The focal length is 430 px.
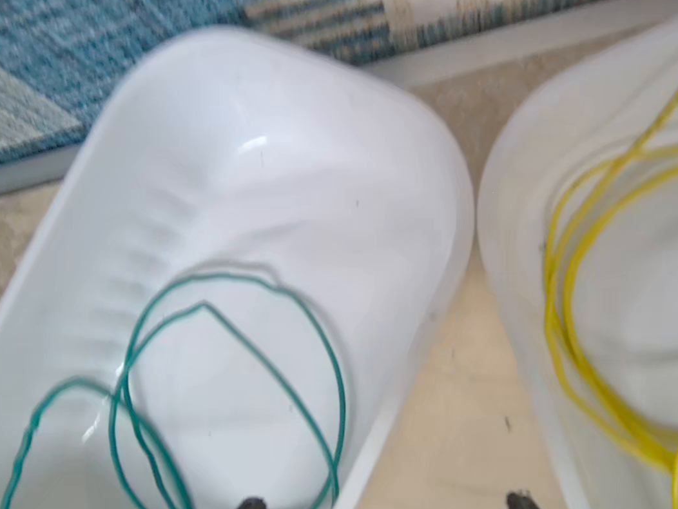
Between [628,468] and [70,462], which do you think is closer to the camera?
[628,468]

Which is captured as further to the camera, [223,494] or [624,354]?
[223,494]

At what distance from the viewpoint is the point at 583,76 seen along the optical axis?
0.14 metres

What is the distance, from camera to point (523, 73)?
209 millimetres

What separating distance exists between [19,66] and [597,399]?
0.33m

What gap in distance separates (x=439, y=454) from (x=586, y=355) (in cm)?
7.3

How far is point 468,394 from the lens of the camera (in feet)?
0.59

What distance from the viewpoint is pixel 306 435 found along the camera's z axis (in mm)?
203

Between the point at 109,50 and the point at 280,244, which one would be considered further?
the point at 109,50

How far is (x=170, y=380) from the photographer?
230 mm

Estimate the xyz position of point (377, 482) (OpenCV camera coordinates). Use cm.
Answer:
(1.8, 9.5, 18.7)

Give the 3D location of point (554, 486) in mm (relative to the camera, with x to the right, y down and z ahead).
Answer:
(87, 88, 162)

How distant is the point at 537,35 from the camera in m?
0.23

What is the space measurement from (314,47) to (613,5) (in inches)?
6.29

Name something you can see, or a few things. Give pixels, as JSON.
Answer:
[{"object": "teal-green cable", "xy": [230, 369]}, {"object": "white tub", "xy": [418, 180]}]

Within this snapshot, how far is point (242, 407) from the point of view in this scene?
217 millimetres

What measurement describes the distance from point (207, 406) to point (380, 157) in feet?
0.47

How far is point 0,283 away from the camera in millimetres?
294
